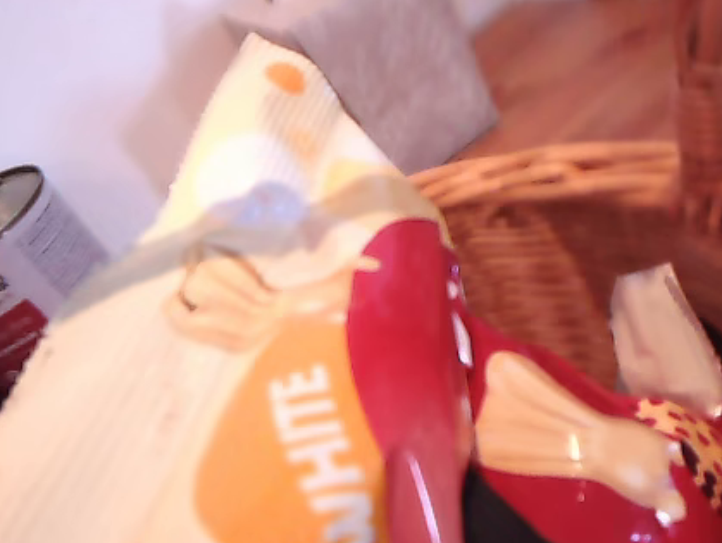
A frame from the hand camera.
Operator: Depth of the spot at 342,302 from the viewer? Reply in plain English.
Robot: The camera is separated from the spot at 342,302 by 106 mm.
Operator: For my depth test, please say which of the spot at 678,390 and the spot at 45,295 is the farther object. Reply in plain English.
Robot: Comparing the spot at 678,390 with the spot at 45,295, the object at greater depth is the spot at 45,295.
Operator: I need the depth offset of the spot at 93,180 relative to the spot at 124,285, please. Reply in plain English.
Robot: The difference in camera distance, the spot at 93,180 minus the spot at 124,285, is 383 mm.
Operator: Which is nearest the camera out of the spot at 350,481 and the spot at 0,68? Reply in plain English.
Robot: Comparing the spot at 350,481 with the spot at 0,68, the nearer to the camera is the spot at 350,481.
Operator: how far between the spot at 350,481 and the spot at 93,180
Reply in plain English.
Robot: The Euclidean distance from the spot at 350,481 to the spot at 93,180 measures 450 mm.
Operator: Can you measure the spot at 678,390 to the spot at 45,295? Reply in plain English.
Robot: The segment joining the spot at 678,390 and the spot at 45,295 has a length of 324 mm.
